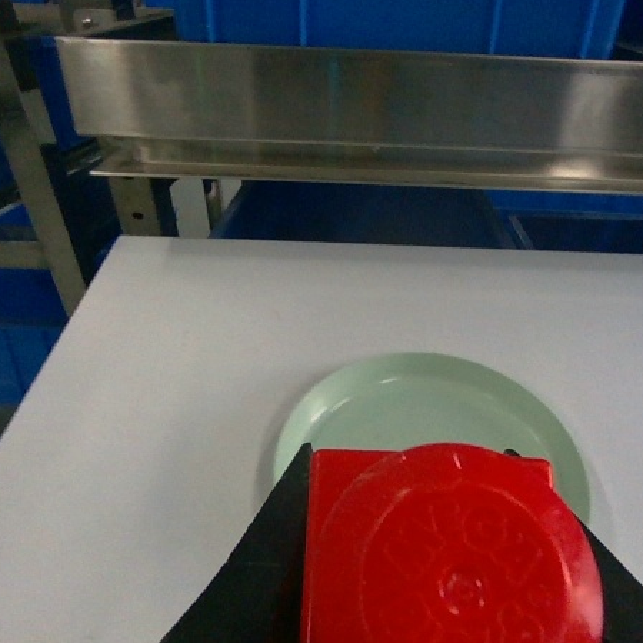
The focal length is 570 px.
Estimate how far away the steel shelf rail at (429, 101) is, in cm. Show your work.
True span ≈ 9.3 cm
Opposite edges: (426, 184), (432, 54)
Span in pixels = √((432 − 426)² + (184 − 54)²) = 130 px
Depth = focal length × true span ÷ span in pixels = 570 × 9.3 ÷ 130 = 40.8 cm
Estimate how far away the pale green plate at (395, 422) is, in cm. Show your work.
True span ≈ 18.1 cm
Opposite edges: (293, 410), (574, 444)
Span in pixels = √((574 − 293)² + (444 − 410)²) = 283 px
Depth = focal length × true span ÷ span in pixels = 570 × 18.1 ÷ 283 = 36.5 cm
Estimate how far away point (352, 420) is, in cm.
37.2
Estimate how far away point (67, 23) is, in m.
0.510
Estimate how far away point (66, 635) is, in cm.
27.7
